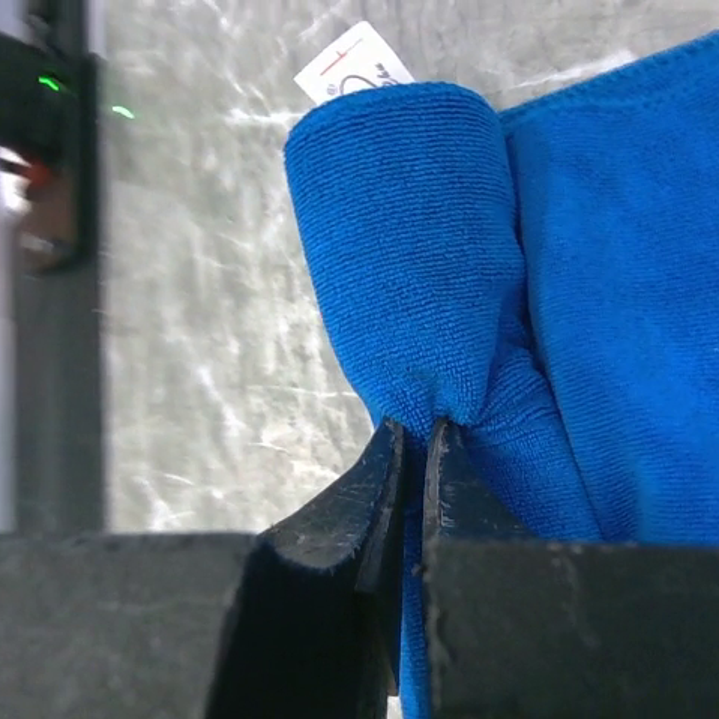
Prompt: Measure the sideways offset of the blue towel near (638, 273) from the jaws. (in meters) Answer in JSON. Count right as positive.
Response: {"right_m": 0.054}

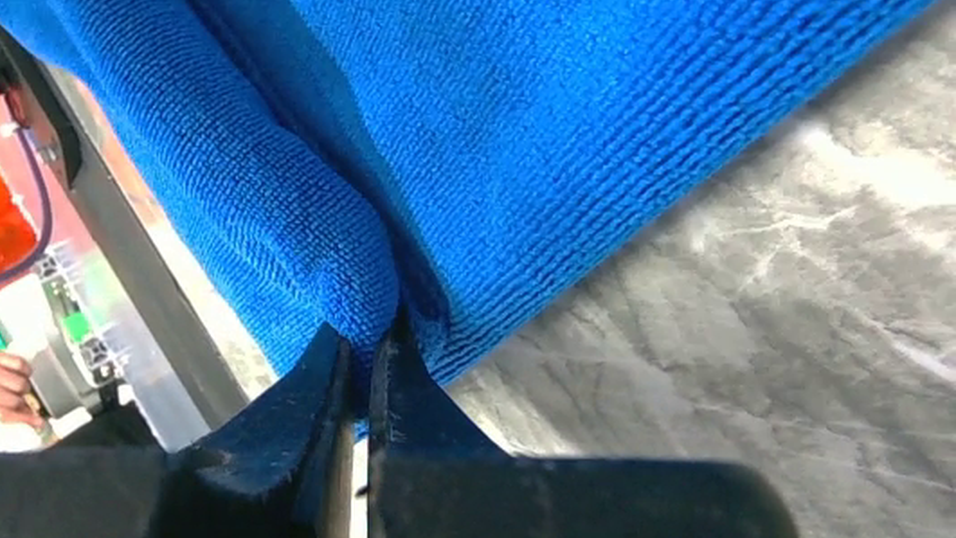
Prompt: Measure the sideways offset of the blue cloth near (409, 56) from the jaws. (in meters) Answer in JSON. Use signs: + is right.
Response: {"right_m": 0.008}

